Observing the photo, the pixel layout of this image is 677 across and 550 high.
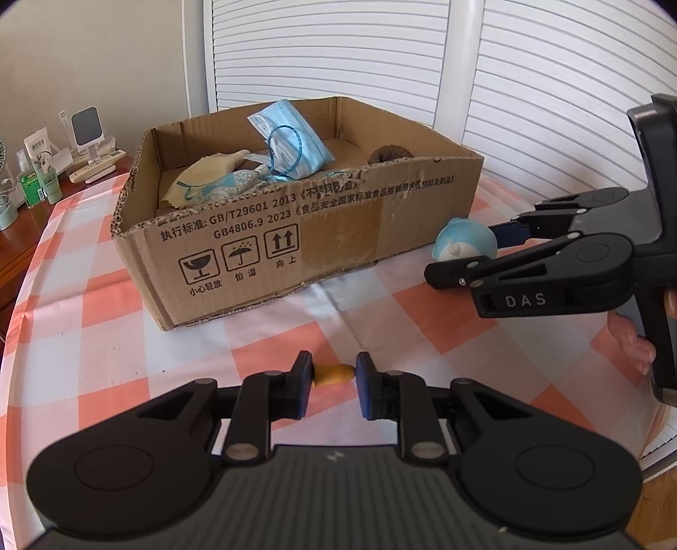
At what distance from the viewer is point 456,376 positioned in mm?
166

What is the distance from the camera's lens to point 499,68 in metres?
0.314

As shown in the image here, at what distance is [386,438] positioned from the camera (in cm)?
14.0

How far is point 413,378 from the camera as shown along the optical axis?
0.099m

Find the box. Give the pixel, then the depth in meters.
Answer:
[295, 237], 0.179 meters

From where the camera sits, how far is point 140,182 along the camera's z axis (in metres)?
0.200

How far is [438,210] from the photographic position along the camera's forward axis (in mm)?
222

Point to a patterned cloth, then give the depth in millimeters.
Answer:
(238,182), 226 millimeters

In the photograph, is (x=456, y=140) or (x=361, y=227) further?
(x=456, y=140)

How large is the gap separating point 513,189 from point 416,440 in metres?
0.463

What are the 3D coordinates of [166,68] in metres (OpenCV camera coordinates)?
(-0.497, -0.638, 0.669)

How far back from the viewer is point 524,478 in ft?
0.147

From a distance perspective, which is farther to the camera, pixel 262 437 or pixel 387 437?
pixel 387 437

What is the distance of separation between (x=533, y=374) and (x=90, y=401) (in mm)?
276

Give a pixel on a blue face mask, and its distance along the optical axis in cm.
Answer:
[292, 143], 28.3 cm

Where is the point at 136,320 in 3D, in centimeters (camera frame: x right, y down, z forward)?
(-13.7, 2.5, 18.6)

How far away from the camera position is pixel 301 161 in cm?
27.9

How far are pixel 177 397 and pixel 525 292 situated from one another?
141 mm

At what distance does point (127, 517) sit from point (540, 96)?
0.506 m

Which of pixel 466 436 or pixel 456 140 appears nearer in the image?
pixel 466 436

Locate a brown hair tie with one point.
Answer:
(389,154)
